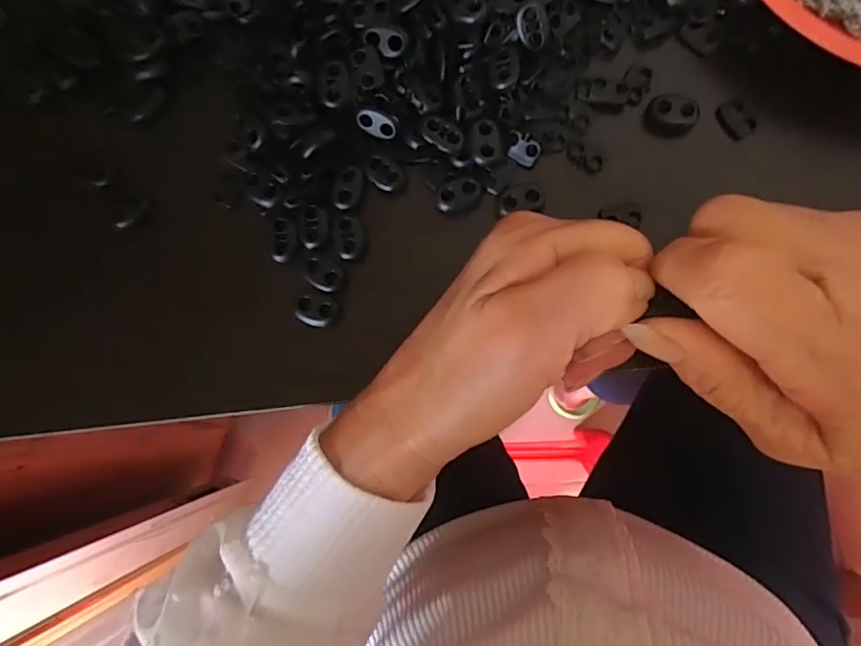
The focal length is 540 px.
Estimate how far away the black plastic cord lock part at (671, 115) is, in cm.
24.2
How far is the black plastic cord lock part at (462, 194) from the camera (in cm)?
24.5
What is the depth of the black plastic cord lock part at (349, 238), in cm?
24.6
